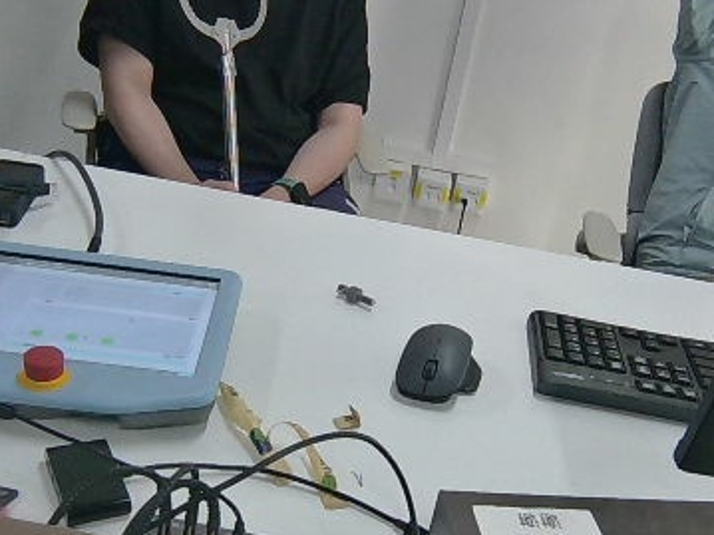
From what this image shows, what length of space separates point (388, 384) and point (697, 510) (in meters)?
0.28

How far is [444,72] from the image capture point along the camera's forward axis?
2.28m

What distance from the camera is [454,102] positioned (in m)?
2.29

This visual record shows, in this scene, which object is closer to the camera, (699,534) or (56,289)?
(699,534)

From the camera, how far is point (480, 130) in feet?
7.66

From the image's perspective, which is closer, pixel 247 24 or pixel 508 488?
pixel 508 488

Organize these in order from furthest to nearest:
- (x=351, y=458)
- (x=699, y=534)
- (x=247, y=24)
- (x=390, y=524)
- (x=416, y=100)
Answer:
(x=416, y=100) → (x=247, y=24) → (x=351, y=458) → (x=390, y=524) → (x=699, y=534)

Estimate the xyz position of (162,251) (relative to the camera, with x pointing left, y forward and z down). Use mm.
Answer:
(200, 948, -16)

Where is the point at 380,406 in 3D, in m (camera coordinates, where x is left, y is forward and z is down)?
(-0.020, 0.765, 0.117)

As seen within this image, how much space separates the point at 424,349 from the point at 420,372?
0.092 feet

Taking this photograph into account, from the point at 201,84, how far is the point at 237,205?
1.925ft

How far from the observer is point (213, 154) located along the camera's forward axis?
161.9 centimetres

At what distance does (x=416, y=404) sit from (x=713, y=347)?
34.4 centimetres

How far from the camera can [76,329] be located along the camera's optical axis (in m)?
0.75

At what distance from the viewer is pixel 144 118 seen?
1547 mm

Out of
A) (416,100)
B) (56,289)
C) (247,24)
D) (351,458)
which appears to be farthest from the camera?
(416,100)

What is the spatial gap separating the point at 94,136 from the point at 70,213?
2.325ft

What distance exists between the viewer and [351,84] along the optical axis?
170.9 cm

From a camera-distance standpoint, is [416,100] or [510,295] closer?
[510,295]

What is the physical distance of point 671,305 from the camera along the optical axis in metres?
1.02

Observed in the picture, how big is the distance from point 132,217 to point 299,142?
0.70 metres

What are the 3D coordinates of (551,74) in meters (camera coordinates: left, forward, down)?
(-0.473, 2.260, -0.466)

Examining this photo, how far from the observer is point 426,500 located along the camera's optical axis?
67.0 centimetres
